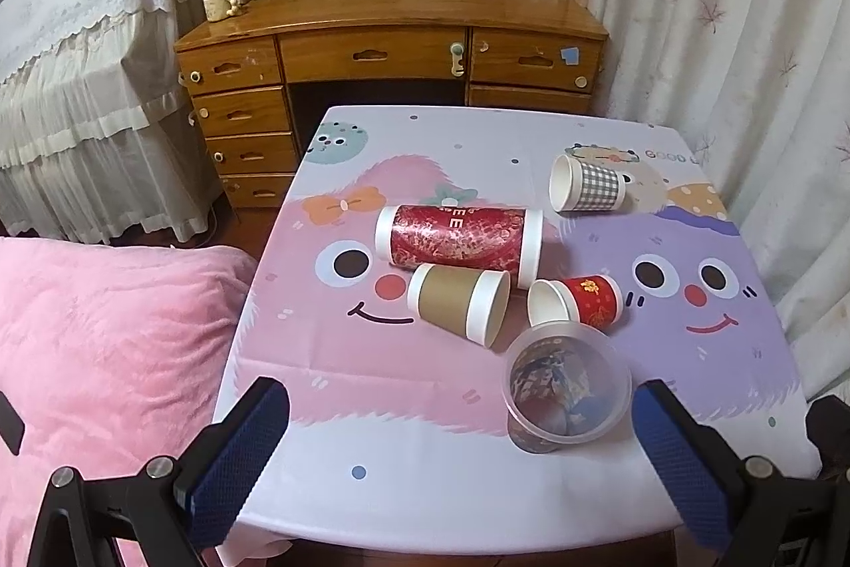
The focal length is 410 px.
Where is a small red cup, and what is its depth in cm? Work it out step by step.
Pixel: (578, 299)
Edges: (527, 302), (620, 302)
Apparent size = 620 - 527 = 93 px
True size ≈ 10.7 cm
Distance = focal length * true size / apparent size = 410 * 10.7 / 93 = 47.2 cm
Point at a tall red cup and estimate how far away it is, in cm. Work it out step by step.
Pixel: (500, 239)
Edges: (377, 224), (540, 250)
Apparent size = sqrt((540 - 377)^2 + (250 - 224)^2) = 165 px
True size ≈ 19.5 cm
Distance = focal length * true size / apparent size = 410 * 19.5 / 165 = 48.5 cm
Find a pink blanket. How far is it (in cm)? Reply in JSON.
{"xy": [131, 383], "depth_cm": 50.6}
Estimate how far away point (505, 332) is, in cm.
46.3
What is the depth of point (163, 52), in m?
1.036
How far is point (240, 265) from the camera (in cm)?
69.2
